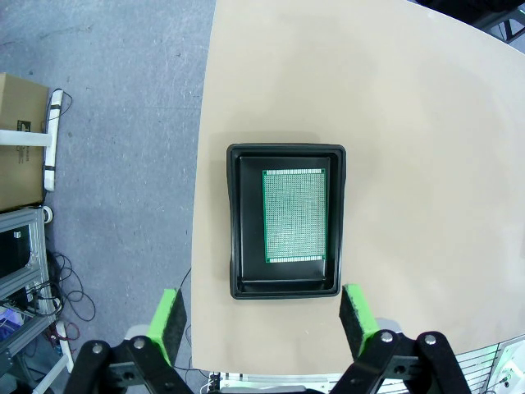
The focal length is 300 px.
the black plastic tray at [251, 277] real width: 13.2 centimetres.
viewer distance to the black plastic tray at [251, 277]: 38.1 centimetres.
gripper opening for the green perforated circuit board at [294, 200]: 7.8 centimetres.
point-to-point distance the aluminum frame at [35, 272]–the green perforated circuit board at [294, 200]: 133.9 centimetres.
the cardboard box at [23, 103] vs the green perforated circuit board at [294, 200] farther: The cardboard box.
